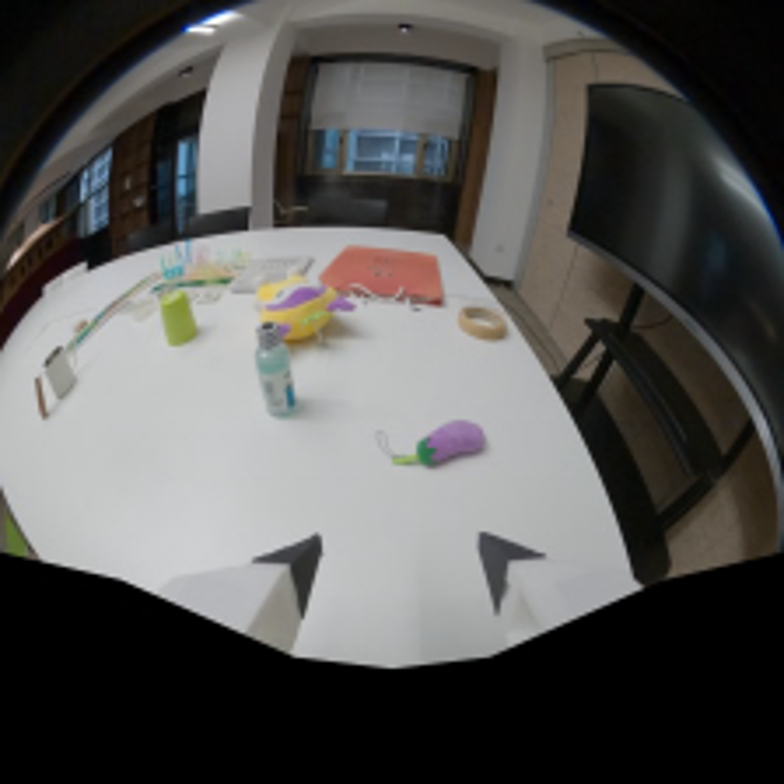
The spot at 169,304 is 8.2 centimeters above the table.
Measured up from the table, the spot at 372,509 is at 0.0 centimeters.
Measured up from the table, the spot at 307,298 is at 7.6 centimeters.
